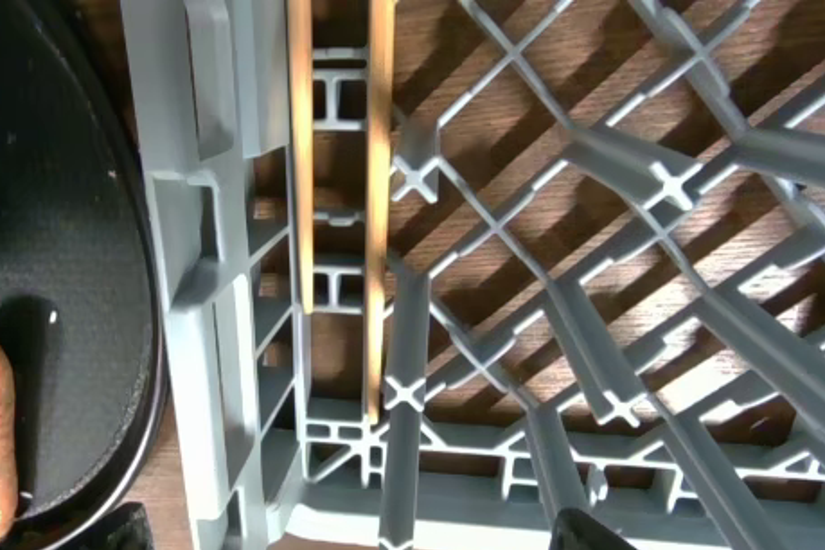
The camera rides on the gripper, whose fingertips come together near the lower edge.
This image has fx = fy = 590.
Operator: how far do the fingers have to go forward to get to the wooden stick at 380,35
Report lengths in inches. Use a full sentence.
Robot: To be level with the wooden stick at 380,35, the gripper must still advance 5.1 in.
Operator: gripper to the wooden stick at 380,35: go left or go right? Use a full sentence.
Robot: Relative to my fingers, the wooden stick at 380,35 is on my right.
